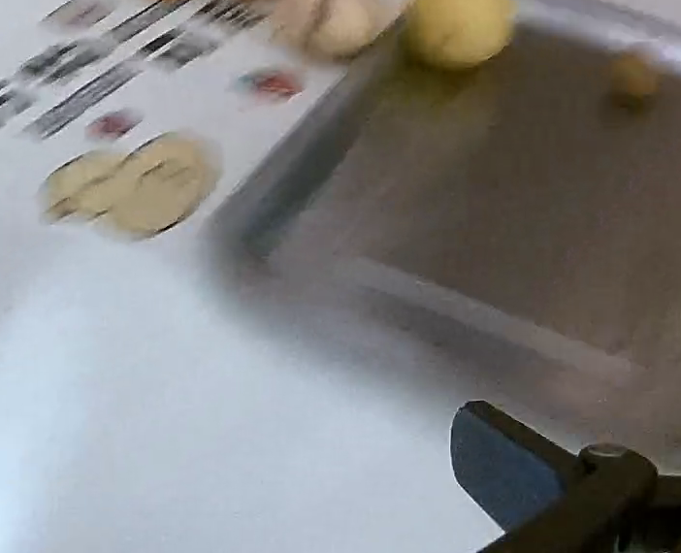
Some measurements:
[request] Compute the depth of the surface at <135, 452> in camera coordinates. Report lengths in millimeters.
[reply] ~205 millimeters.
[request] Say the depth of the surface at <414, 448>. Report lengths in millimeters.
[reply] ~218 millimeters.
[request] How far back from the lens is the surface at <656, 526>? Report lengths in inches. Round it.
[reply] ~3 inches.
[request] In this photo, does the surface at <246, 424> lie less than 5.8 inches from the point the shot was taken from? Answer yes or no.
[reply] No.
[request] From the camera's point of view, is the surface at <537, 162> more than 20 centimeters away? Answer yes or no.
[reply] Yes.
